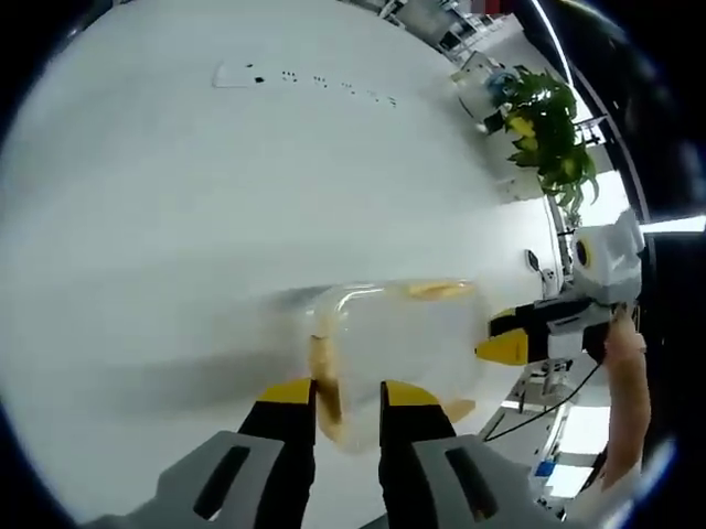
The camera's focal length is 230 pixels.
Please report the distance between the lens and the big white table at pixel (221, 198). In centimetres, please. It's roughly 16 cm from the lens.
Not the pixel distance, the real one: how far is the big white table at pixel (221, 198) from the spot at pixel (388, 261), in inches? That's roughly 7 in.
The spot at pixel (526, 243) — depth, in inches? Close to 21 in.
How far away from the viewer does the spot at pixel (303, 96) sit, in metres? I'd estimate 0.21 m.
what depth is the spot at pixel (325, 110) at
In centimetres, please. The spot at pixel (325, 110) sits about 22 cm away.
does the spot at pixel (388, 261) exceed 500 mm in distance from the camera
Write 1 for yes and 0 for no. 0
